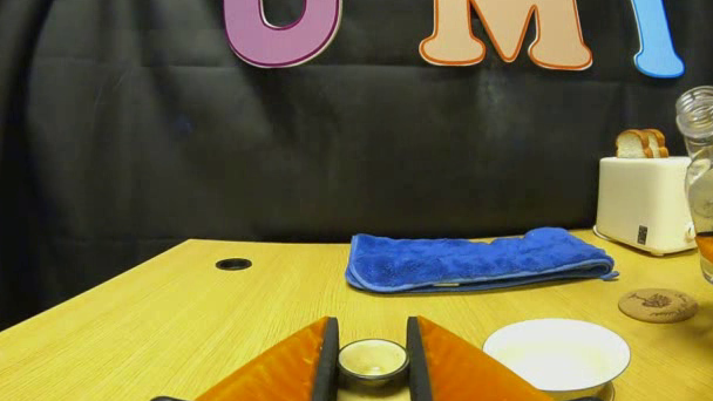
**What is the distance between the camera and the surface at (x=177, y=393) in centimetres? Round it. Number only.**
20

**In terms of depth, which comes first from the camera: the surface at (x=133, y=360) or the surface at (x=58, y=114)?**
surface at (x=133, y=360)

**Give the 3D distance separating the surface at (x=507, y=304) and the surface at (x=171, y=215). Give it in centimetres. Round it. Number only.**
57

